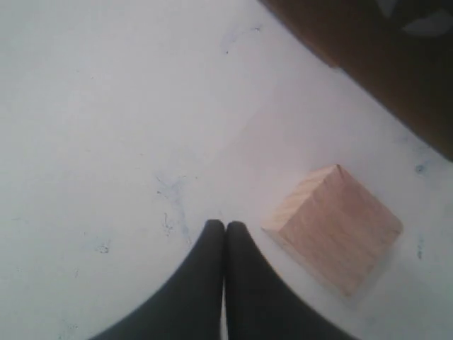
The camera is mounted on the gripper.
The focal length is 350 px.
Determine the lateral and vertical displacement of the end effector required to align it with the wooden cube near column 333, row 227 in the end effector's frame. Move the gripper 2.7 in to the right and 1.8 in down.
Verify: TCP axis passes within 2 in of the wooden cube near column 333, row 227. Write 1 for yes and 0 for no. 0
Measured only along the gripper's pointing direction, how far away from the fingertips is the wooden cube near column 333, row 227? Estimated 3.3 in.
